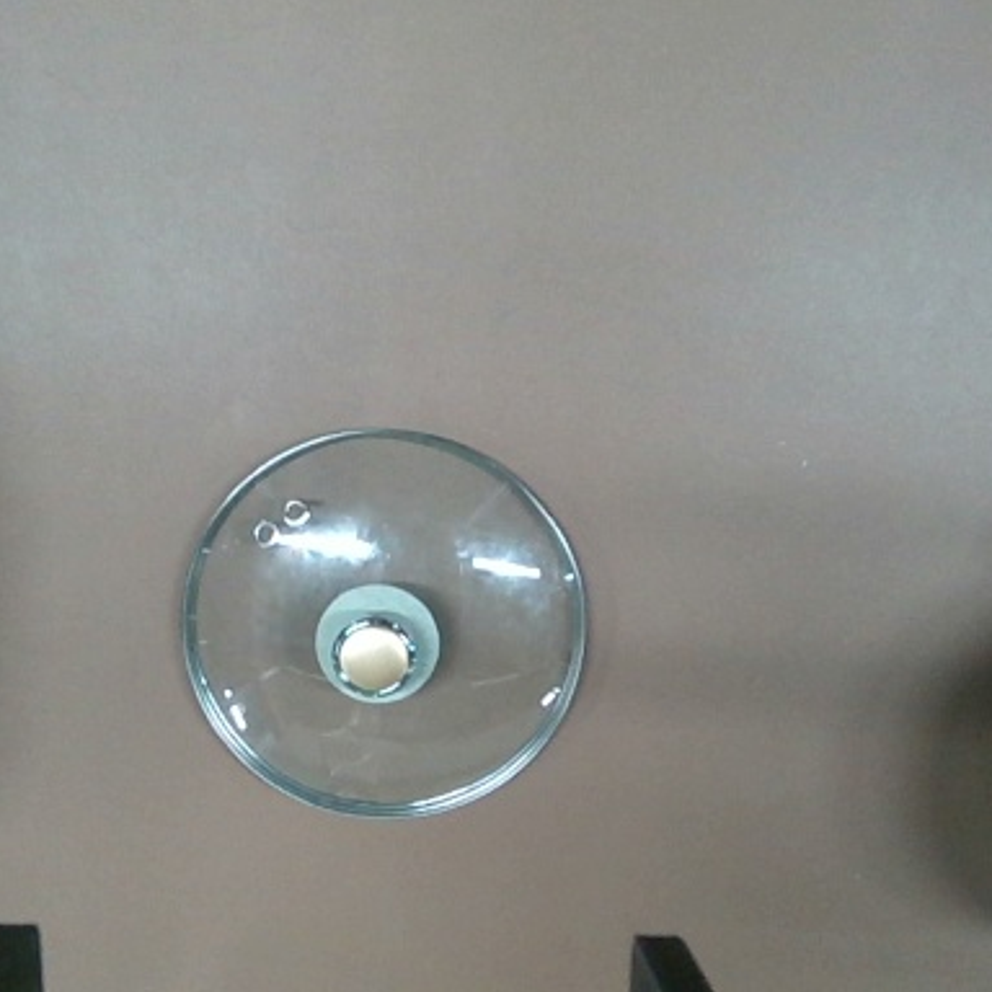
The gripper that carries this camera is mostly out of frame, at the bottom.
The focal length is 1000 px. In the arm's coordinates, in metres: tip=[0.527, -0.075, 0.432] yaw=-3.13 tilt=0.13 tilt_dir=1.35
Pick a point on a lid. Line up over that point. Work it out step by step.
Lid: at (388, 613)
Where the gripper would land: (405, 559)
Error right in the image ≈ -0.008 m
Error up in the image ≈ -0.023 m
Image right, in the arm's axes = (cos(yaw), sin(yaw)) = (cos(-3.13), sin(-3.13)) = (-1.000, -0.012)
Image up, in the arm's axes = (-sin(yaw), cos(yaw)) = (0.012, -1.000)
Move = error right × image right + error up × image up = -0.008 × (-1.000, -0.012) + (-0.023) × (0.012, -1.000) = (0.008, 0.023) m
Target = tip + move = (0.527, -0.075) + (0.008, 0.023) = (0.535, -0.052) m
Length of the move = √(0.008² + 0.023²) = 0.024 m
Lined up to begin with (within 0.02 m)? 0.024 ≥ 0.02, so no
